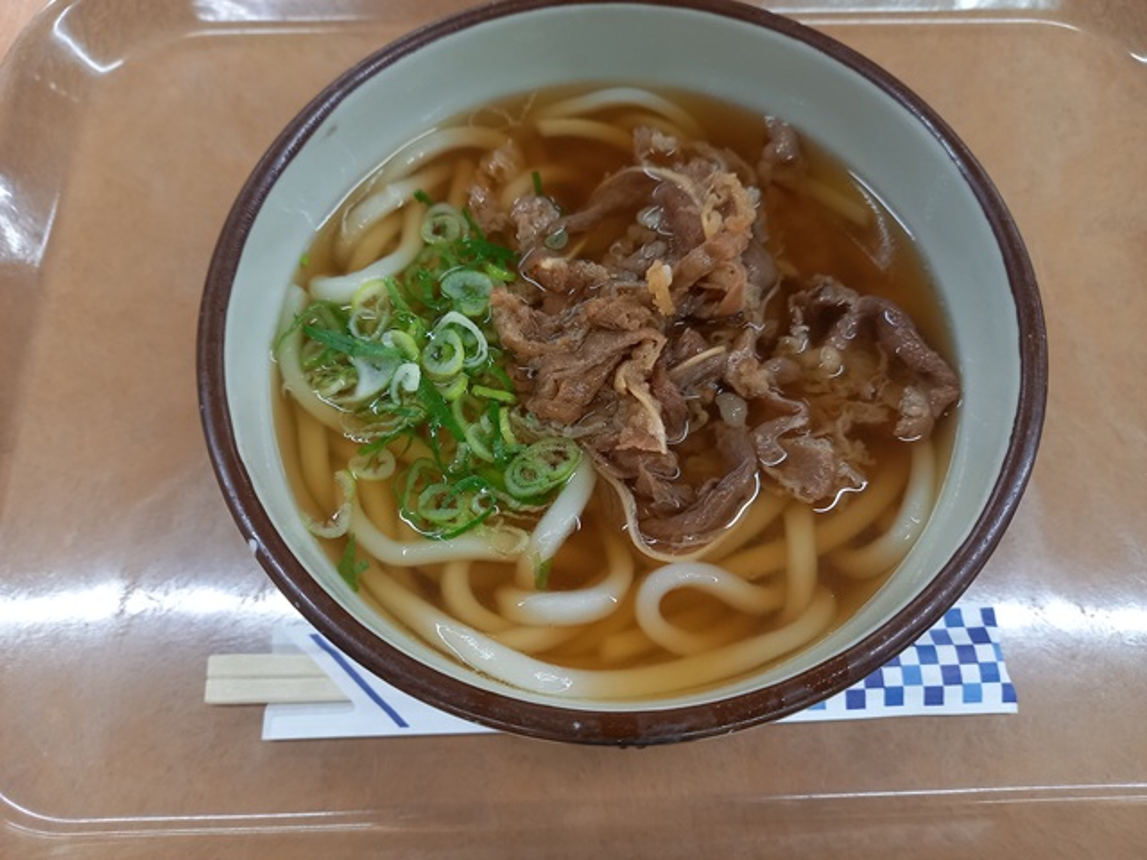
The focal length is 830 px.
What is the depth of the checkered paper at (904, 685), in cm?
20.9
